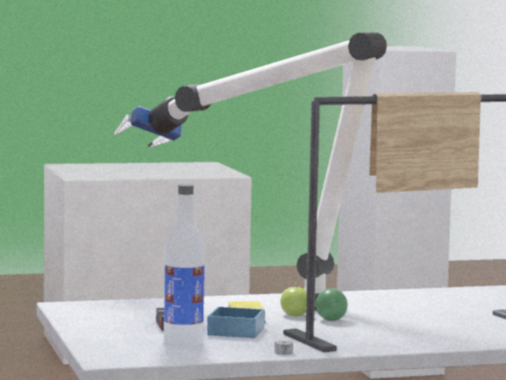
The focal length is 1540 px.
Seen from the camera, the point at <137, 207> lies at a depth of 5.67 metres.
The image puts the ball located at <331, 304> at a depth of 3.12 metres.
Measured from the camera, the gear located at <284, 347> is 2.85 metres away.
Relative to the camera, the point at <355, 108> sits at a depth of 3.16 metres.
The point at <228, 323> lies at roughly 2.99 metres from the camera.
Comparing the point at <305, 257> and the point at <118, 214>, the more distant object is the point at <118, 214>.
